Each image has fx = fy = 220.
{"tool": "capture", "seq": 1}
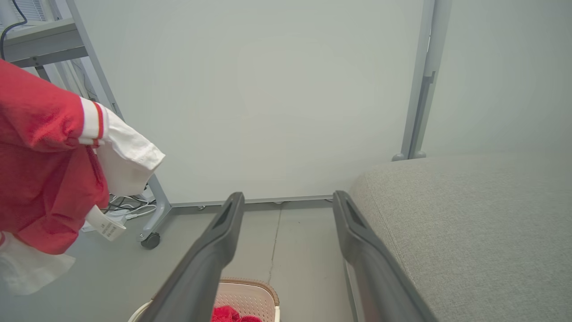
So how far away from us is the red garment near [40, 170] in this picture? 15.5 cm
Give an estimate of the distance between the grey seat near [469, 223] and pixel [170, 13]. 82.4 cm
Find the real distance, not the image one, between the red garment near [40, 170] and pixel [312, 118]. 66.1 cm
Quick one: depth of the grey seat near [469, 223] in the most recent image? 30.6 cm
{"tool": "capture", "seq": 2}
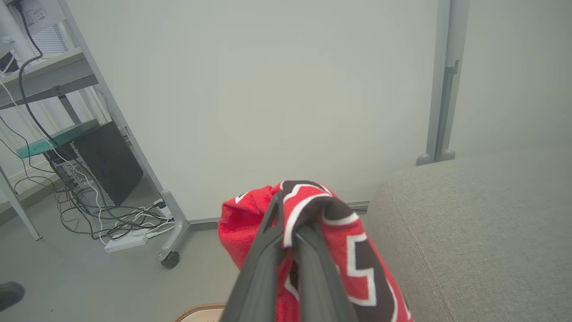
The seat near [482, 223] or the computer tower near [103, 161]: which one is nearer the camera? the seat
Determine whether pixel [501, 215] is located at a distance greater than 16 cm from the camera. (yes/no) yes
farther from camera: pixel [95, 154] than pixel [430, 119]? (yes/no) yes
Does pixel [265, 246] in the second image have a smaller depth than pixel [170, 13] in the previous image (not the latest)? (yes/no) yes
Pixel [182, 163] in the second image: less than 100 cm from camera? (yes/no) yes
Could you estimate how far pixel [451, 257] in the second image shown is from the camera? 26.5 cm
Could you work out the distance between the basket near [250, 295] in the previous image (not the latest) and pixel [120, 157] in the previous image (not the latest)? 44.8 cm
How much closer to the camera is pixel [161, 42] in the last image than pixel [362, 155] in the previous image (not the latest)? 19.3 cm
